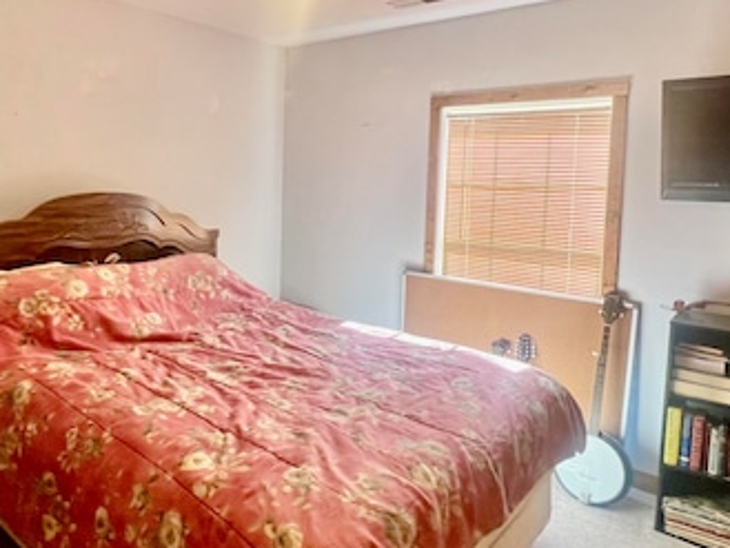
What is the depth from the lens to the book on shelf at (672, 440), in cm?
241.7
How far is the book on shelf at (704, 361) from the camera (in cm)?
235.2
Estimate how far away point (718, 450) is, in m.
2.326
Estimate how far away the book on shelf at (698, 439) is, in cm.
237.1
